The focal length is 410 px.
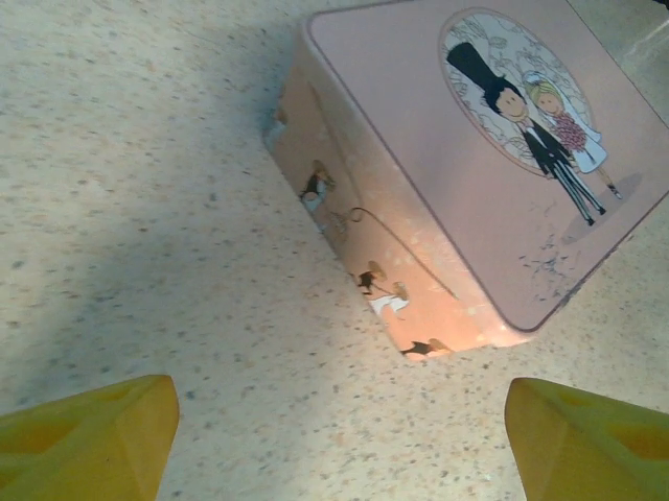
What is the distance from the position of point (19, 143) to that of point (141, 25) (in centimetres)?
10.8

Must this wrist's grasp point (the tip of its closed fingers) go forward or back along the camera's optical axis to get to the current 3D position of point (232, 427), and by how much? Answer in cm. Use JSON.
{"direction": "forward", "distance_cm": 9.7}

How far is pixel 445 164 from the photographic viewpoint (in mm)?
185

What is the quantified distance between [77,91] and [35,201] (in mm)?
70

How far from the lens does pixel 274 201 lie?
242mm

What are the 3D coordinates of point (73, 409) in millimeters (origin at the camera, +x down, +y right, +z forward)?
(29, -47, 73)

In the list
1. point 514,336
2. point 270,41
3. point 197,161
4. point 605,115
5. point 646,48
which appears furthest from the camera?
point 646,48

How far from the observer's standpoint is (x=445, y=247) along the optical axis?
170 mm

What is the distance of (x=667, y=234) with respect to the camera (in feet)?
1.309

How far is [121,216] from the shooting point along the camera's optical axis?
205 millimetres

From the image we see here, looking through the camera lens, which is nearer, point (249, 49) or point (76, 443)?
point (76, 443)

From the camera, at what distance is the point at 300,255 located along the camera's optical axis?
9.29 inches

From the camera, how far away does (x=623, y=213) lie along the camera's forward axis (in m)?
0.228

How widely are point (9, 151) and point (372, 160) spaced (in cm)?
17.6

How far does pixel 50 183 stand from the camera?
19.8 centimetres

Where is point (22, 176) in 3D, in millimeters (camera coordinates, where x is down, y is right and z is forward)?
(-35, -151, 195)

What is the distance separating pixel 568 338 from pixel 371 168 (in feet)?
0.702

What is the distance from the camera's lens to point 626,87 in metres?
0.287

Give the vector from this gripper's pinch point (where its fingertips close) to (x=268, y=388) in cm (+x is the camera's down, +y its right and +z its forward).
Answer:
(3.5, -3.4, 10.9)

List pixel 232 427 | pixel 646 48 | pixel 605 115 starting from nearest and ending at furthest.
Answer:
pixel 232 427, pixel 605 115, pixel 646 48

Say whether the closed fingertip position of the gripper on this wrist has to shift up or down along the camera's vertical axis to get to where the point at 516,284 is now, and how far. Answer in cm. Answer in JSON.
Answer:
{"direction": "up", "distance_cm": 1.9}

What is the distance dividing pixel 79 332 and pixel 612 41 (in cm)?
65.3

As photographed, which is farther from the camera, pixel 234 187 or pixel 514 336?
pixel 234 187

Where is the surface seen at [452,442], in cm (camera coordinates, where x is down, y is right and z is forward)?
(10.9, 6.7, 23.0)

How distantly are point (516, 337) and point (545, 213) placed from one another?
0.233 feet

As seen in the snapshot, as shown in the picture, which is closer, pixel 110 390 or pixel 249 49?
pixel 110 390

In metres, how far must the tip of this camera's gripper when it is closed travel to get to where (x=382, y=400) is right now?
0.141
